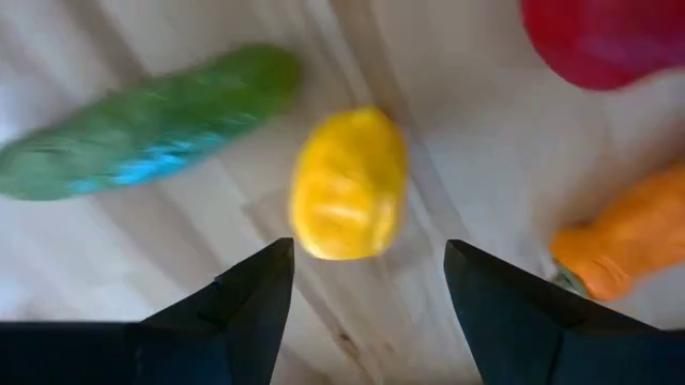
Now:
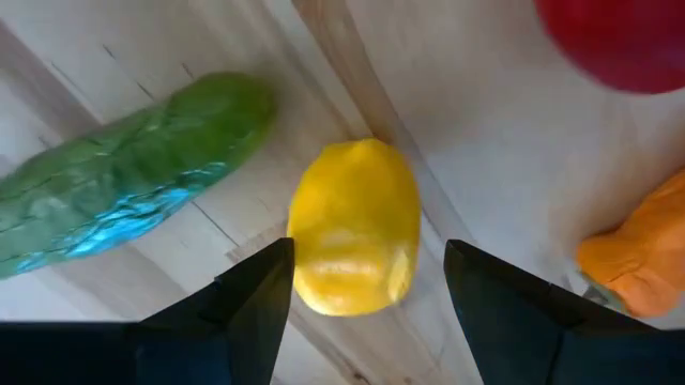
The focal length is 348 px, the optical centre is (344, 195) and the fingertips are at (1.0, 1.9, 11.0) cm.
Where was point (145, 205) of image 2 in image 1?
[184, 144]
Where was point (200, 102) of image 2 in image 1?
[237, 66]
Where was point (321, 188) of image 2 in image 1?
[326, 148]
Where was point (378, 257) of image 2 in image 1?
[368, 206]
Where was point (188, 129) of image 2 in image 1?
[226, 85]
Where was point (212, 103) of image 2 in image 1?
[246, 68]
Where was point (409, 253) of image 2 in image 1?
[394, 206]
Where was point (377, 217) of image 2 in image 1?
[370, 172]
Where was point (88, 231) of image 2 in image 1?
[136, 161]
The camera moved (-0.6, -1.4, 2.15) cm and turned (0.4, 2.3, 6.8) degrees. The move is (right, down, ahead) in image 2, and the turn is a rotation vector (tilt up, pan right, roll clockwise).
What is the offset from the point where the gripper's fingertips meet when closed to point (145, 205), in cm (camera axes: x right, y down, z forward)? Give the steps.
In image 1: (184, 144)
Lens distortion: small
Corrected for the turn = (184, 144) rotated by (-0.4, -2.3, -6.8) degrees = (162, 166)
Shift in y = 166 - 205 = -39 px
Pixels from centre = 166 - 195 = -29 px
Depth = (focal length * move down - pixels from centre * move ahead) / shift = (348 * (-1.4) - (-29) * 2.15) / (-39) = (-487.2 - (-62.35)) / (-39) = -424.85 / (-39) = 10.9 cm
Right of the camera = (x - centre x) * depth / focal length = (145 - 344) * 10.9 / 348 = -6.2 cm
Down from the camera = (y - centre y) * depth / focal length = (205 - 195) * 10.9 / 348 = 0.3 cm
From the fingertips = (right, down, depth) - fingertips = (-6.2, 0.3, 10.9) - (1.0, 1.9, 11.0) = (-7.2, -1.6, -0.1) cm
Between the fingers? no
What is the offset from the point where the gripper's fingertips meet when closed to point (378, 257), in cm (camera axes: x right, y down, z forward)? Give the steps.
In image 1: (368, 206)
Lens distortion: small
Corrected for the turn = (368, 206) rotated by (-0.4, -2.3, -6.8) degrees = (355, 206)
Shift in y = 206 - 257 = -51 px
Pixels from centre = 206 - 195 = 11 px
Depth = (focal length * move down - pixels from centre * move ahead) / shift = (348 * (-1.4) - 11 * 2.15) / (-51) = (-487.2 - 23.65) / (-51) = -510.85 / (-51) = 10.0 cm
Right of the camera = (x - centre x) * depth / focal length = (378 - 344) * 10.0 / 348 = 1.0 cm
Down from the camera = (y - centre y) * depth / focal length = (257 - 195) * 10.0 / 348 = 1.8 cm
From the fingertips = (right, down, depth) - fingertips = (1.0, 1.8, 10.0) - (1.0, 1.9, 11.0) = (0.0, -0.1, -1.0) cm
Between the fingers? yes
